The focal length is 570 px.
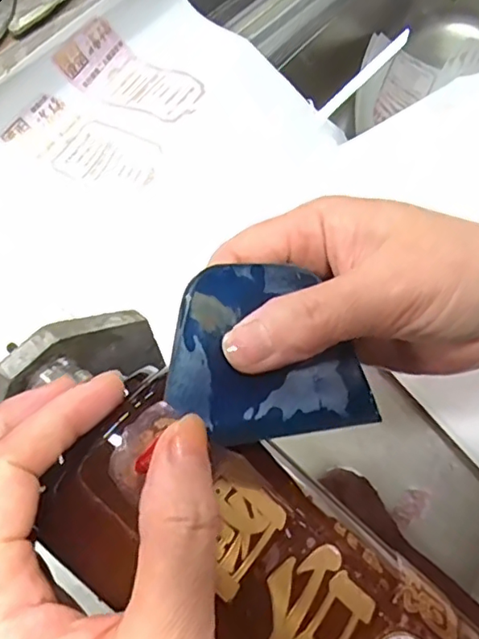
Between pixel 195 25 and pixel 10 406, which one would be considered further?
pixel 195 25

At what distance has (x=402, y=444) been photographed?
0.329m

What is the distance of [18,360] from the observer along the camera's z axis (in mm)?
214

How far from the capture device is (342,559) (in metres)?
0.192

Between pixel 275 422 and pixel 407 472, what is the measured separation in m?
0.163

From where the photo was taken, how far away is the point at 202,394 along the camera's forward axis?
0.602 feet

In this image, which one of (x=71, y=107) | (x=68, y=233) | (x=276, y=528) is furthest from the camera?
(x=71, y=107)

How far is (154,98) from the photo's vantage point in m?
0.436

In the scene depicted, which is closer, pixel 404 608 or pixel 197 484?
pixel 197 484

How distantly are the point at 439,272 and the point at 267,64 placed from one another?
1.084ft

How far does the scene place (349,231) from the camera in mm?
205

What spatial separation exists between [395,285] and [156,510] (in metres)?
0.102

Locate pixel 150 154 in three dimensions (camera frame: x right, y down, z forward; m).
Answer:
(-0.064, -0.120, 0.411)

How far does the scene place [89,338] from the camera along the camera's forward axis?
23.7 cm

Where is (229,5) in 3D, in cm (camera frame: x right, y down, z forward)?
(-0.9, -30.1, 53.1)

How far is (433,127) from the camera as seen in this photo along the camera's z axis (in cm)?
52.3

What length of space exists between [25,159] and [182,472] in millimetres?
335

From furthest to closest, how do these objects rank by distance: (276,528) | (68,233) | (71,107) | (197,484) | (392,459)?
1. (71,107)
2. (68,233)
3. (392,459)
4. (276,528)
5. (197,484)

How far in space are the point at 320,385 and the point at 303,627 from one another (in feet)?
0.244

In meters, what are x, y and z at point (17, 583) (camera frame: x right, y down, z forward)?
(-0.057, 0.068, 0.153)

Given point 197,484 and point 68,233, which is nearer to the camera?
point 197,484

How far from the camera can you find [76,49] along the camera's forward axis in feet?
1.411
